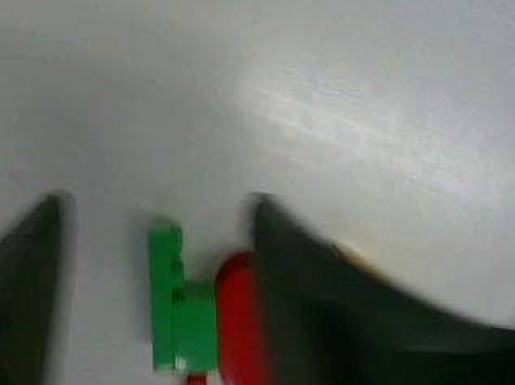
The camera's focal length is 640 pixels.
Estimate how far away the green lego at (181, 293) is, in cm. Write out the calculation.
Physical size: about 6.2 cm
Opposite edges: (179, 227), (185, 371)
Apparent size = sqrt((185 - 179)^2 + (371 - 227)^2) = 144 px
Distance from the camera = focal length * physical size / apparent size = 640 * 6.2 / 144 = 27.6 cm
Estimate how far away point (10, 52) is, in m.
0.309
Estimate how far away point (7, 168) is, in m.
0.311
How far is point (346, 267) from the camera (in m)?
0.097
